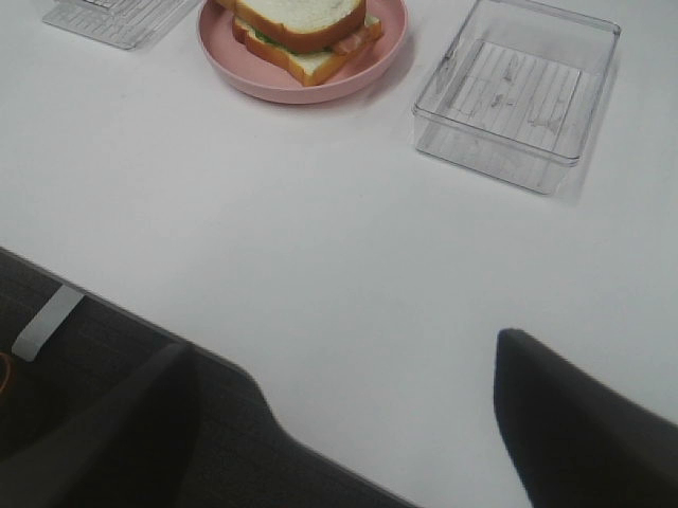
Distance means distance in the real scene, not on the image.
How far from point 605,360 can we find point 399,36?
13.05 inches

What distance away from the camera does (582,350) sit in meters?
0.360

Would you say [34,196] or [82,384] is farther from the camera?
[82,384]

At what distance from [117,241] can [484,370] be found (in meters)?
0.285

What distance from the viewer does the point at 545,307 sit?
378 mm

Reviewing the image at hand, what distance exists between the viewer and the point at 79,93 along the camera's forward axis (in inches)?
19.72

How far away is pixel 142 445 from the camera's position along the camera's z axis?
0.291 feet

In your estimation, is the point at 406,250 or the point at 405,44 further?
the point at 405,44

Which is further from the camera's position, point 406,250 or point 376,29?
point 376,29

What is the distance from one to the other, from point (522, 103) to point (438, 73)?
0.310ft

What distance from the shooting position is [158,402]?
0.095m

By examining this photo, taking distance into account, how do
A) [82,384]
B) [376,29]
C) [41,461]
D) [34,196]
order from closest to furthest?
1. [41,461]
2. [34,196]
3. [376,29]
4. [82,384]

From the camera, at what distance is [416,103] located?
0.429 meters

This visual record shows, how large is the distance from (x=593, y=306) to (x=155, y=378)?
0.355 metres

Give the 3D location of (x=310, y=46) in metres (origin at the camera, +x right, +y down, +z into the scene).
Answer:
(-0.025, -0.171, 0.482)

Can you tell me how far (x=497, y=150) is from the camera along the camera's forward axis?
1.377 ft

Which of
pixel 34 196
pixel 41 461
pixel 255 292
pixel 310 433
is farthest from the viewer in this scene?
pixel 34 196

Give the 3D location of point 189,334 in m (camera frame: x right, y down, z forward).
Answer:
(-0.103, 0.069, 0.366)

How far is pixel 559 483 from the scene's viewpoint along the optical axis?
0.093 m

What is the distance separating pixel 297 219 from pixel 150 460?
33.2cm

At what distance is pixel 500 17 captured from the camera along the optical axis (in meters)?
0.523

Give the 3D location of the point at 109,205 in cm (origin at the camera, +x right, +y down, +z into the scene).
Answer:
(-18.4, -2.3, 42.8)

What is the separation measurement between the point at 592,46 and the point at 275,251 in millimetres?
356
